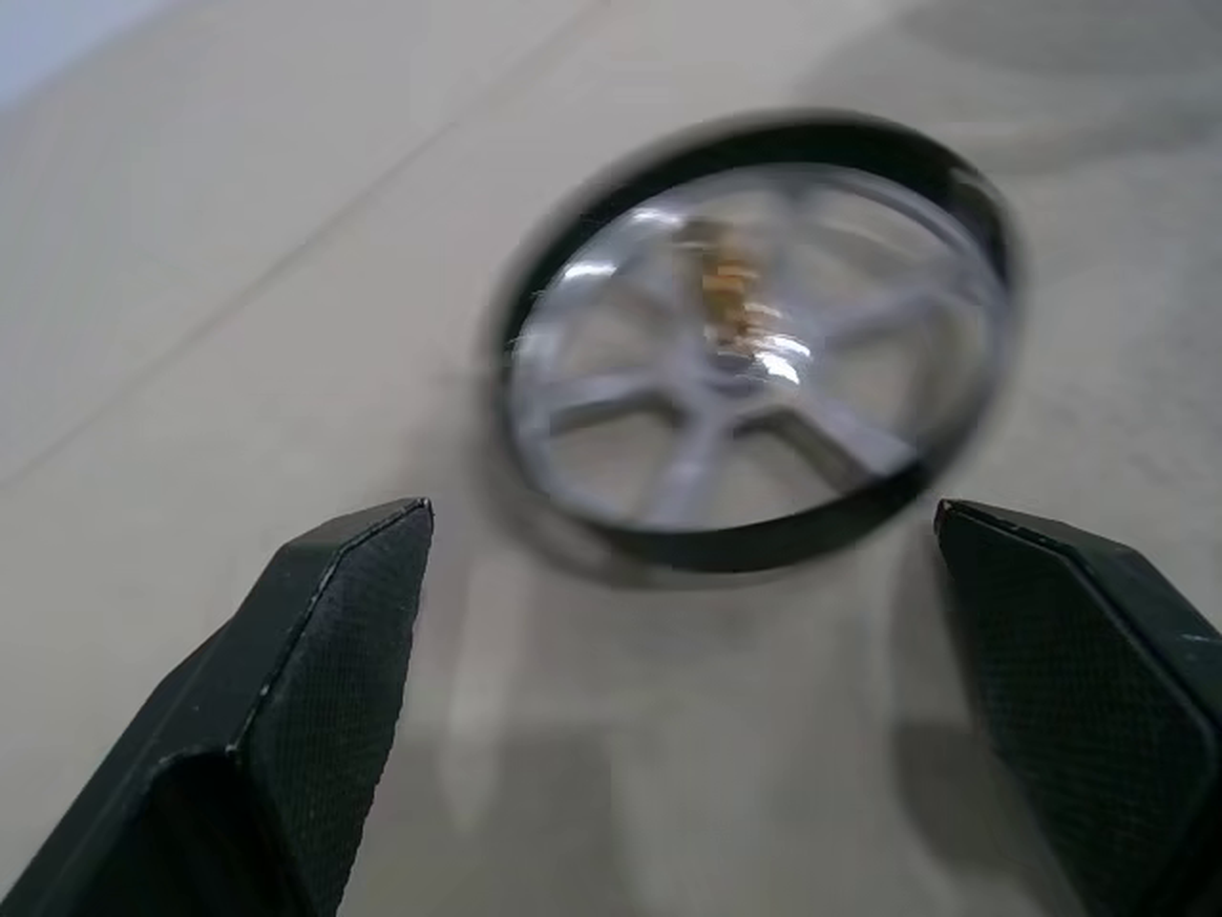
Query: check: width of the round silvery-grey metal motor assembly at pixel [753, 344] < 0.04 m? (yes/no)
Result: no
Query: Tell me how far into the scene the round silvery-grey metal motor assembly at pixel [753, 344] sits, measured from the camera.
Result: 12.8 cm
